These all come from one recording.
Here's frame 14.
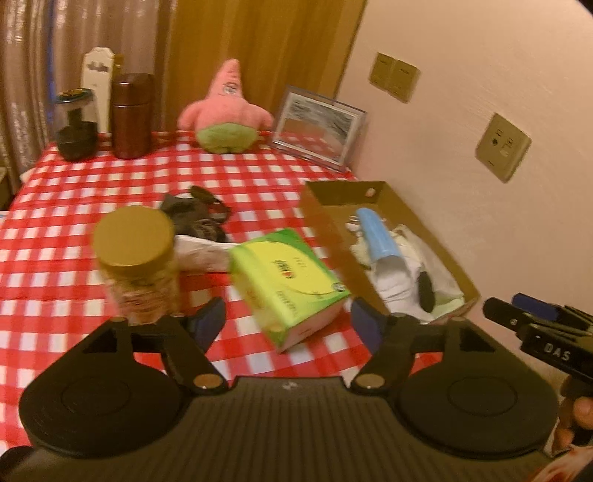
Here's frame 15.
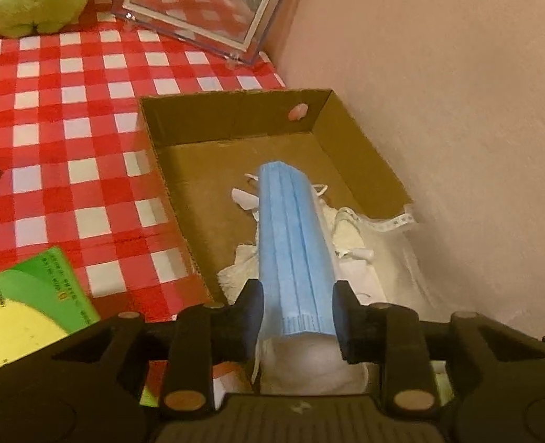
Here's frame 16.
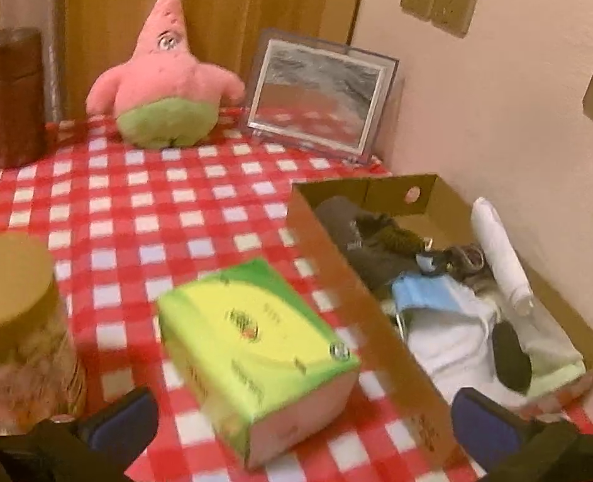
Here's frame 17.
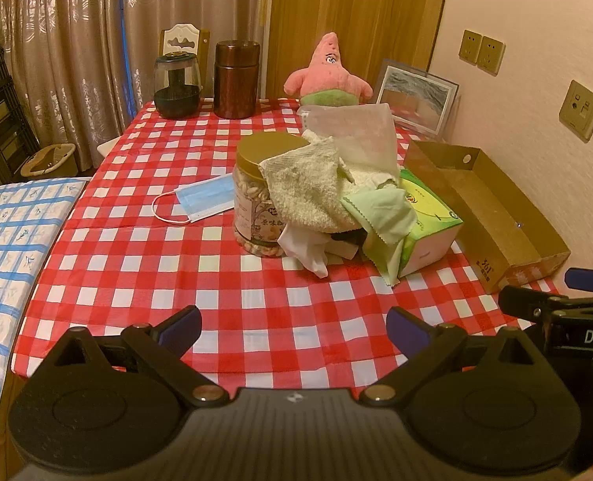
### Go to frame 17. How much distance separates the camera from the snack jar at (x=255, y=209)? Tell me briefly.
333 mm or so.

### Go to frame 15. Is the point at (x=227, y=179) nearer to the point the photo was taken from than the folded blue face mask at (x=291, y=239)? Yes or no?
No

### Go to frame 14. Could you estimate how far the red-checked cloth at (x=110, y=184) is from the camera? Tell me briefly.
Approximately 486 mm.

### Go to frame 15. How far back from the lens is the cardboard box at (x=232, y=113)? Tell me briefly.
Somewhere near 367 mm.

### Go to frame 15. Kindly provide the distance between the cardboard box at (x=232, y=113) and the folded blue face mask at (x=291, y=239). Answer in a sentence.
The distance is about 170 mm.

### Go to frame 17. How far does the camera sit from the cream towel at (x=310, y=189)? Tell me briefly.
Roughly 304 mm.

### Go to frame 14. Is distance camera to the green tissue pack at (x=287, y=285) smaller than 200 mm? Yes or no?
No

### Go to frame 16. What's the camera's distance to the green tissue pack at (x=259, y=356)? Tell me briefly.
Roughly 302 mm.

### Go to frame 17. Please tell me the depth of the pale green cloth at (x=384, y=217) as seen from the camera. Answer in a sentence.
The camera is 313 mm from the pale green cloth at (x=384, y=217).

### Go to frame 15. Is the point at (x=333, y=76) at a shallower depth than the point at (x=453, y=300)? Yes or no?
No

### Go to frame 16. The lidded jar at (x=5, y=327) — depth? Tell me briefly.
Roughly 235 mm.

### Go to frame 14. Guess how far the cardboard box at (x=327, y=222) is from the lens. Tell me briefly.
Depth: 457 mm.

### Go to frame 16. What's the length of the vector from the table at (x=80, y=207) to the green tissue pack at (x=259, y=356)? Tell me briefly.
362 mm or so.

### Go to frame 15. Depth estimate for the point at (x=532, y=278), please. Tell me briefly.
Close to 257 mm.

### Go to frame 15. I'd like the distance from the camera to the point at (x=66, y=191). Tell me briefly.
304 mm, roughly.

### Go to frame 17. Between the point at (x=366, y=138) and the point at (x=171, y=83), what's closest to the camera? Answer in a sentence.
The point at (x=366, y=138) is nearer the lens.

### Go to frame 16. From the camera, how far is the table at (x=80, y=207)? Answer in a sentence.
That's 541 mm.

